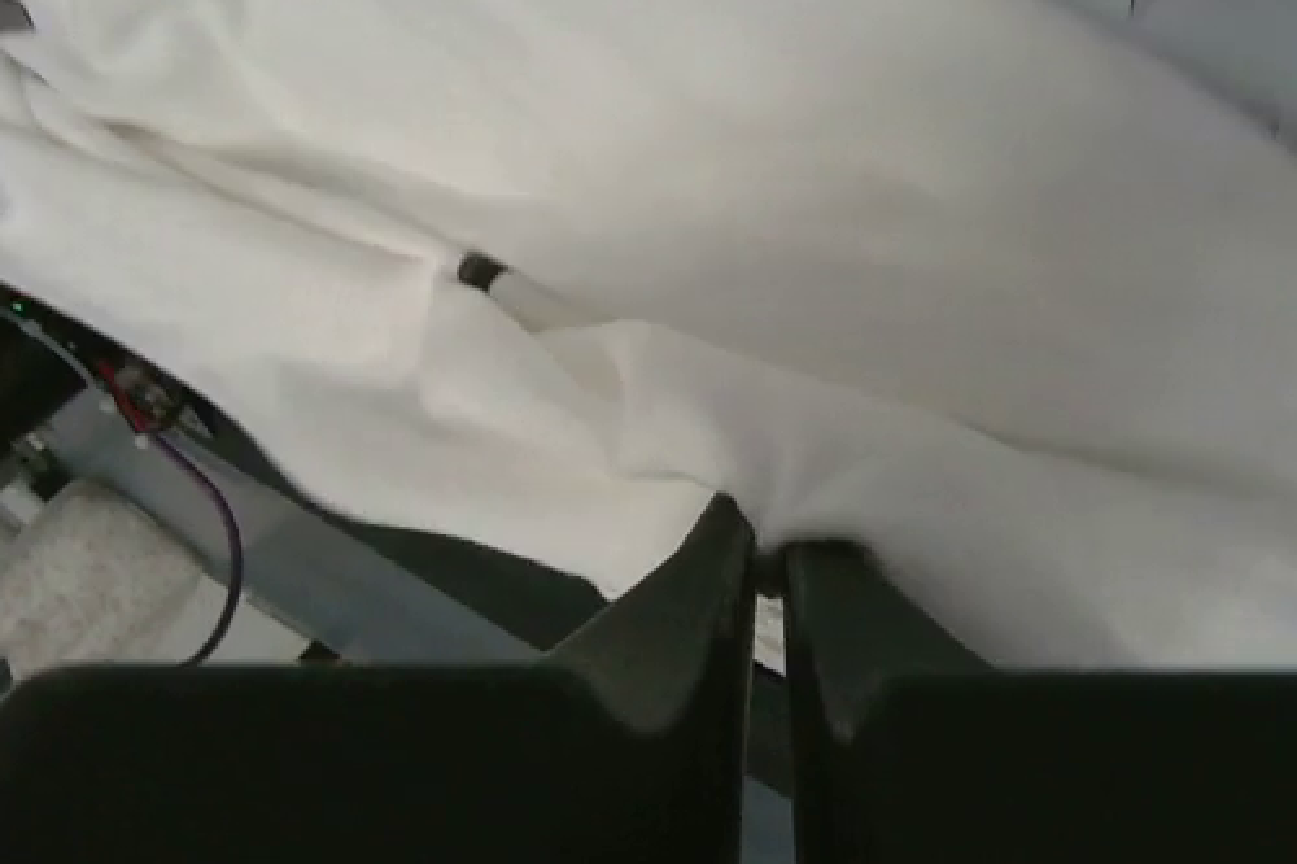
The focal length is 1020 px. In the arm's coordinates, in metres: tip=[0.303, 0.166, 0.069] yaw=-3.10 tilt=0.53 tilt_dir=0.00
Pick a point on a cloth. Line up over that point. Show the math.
Cloth: pixel (891, 258)
Going straight down, the gripper lands at: (907, 295)
Offset right in the image ≈ -0.005 m
Offset up in the image ≈ 0.005 m
Image right, in the arm's axes = (cos(yaw), sin(yaw)) = (cos(-3.10), sin(-3.10)) = (-0.999, -0.042)
Image up, in the arm's axes = (-sin(yaw), cos(yaw)) = (0.042, -0.999)
Move = offset right * image right + offset up * image up = -0.005 * (-0.999, -0.042) + 0.005 * (0.042, -0.999) = (0.005, -0.005) m
Goal = tip + move = (0.303, 0.166) + (0.005, -0.005) = (0.308, 0.161) m
Length of the move = sqrt(0.005^2 + (-0.005)^2) = 0.007 m
Lined up before moving (within 0.02 m)? 0.007 < 0.02, so yes
